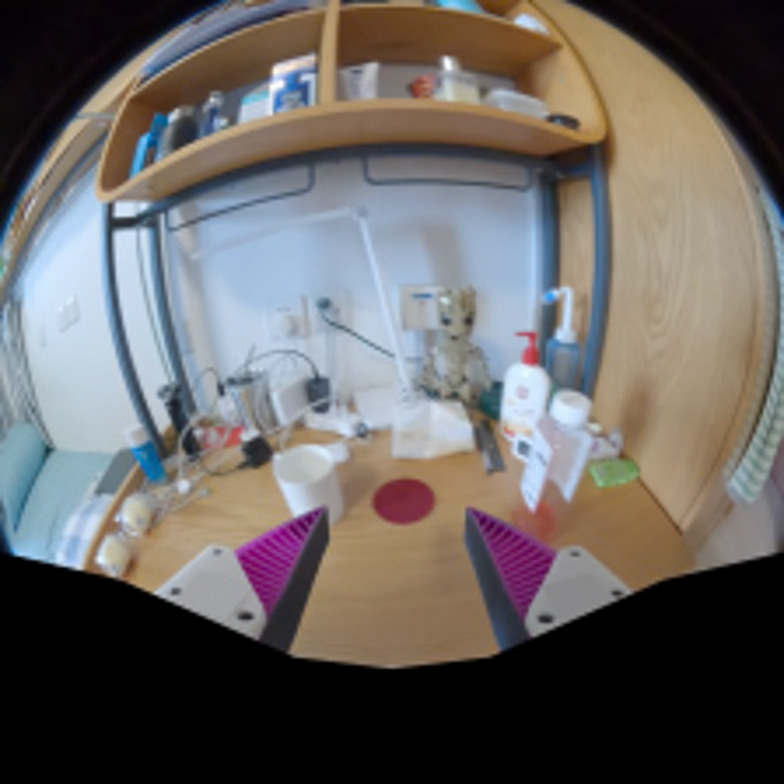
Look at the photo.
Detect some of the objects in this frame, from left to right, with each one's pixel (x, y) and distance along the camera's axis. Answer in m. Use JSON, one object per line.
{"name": "blue tube", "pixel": [148, 460], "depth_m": 0.393}
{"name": "black power adapter", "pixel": [257, 453], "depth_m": 0.471}
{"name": "white mug", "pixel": [306, 477], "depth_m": 0.402}
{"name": "black power adapter", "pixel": [316, 386], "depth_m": 0.544}
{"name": "dark red round coaster", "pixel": [404, 502], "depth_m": 0.402}
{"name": "white tissue pack", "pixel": [421, 428], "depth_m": 0.474}
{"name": "groot figurine", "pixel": [456, 369], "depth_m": 0.527}
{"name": "white pump bottle", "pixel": [526, 386], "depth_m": 0.439}
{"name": "clear plastic bottle", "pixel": [558, 460], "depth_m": 0.257}
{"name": "green packet", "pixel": [610, 470], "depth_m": 0.375}

